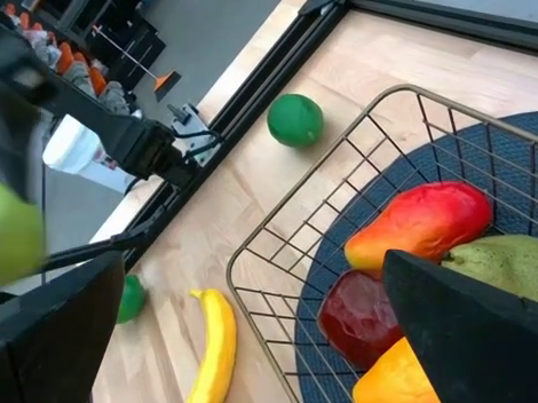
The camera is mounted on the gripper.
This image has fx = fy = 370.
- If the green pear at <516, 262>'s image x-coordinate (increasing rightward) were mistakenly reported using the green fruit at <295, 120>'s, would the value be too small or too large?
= too small
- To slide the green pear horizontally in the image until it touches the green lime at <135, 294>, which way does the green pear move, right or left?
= left
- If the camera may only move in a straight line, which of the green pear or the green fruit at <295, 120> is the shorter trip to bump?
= the green pear
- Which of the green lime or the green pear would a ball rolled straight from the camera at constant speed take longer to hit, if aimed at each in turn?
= the green lime
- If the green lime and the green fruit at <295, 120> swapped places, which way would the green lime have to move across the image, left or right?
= right
